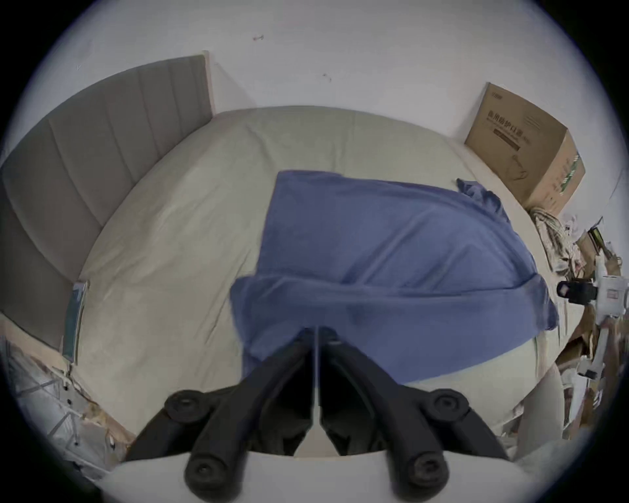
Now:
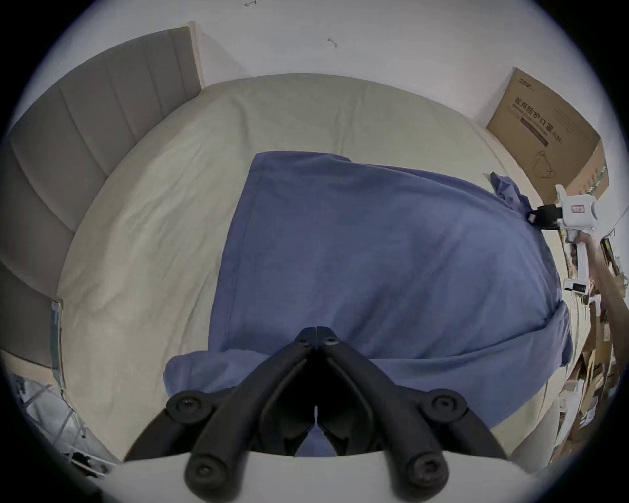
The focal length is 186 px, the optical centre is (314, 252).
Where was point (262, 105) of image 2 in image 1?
[275, 133]
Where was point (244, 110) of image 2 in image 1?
[260, 136]
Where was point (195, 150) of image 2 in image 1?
[225, 166]
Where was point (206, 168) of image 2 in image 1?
[239, 179]
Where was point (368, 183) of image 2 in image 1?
[361, 191]
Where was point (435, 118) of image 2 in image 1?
[417, 139]
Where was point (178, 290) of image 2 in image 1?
[225, 260]
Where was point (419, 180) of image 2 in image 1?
[398, 188]
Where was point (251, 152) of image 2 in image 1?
[274, 170]
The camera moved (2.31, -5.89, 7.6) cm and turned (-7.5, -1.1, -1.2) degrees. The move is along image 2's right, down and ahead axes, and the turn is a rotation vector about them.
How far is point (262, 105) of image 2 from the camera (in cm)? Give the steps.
Match in image 1: (275, 133)
Lens distortion: too large to triangulate
Estimated depth ≈ 33.2 cm
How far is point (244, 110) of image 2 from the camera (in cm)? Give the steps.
Match in image 1: (260, 136)
Lens distortion: too large to triangulate
Estimated depth ≈ 32.2 cm
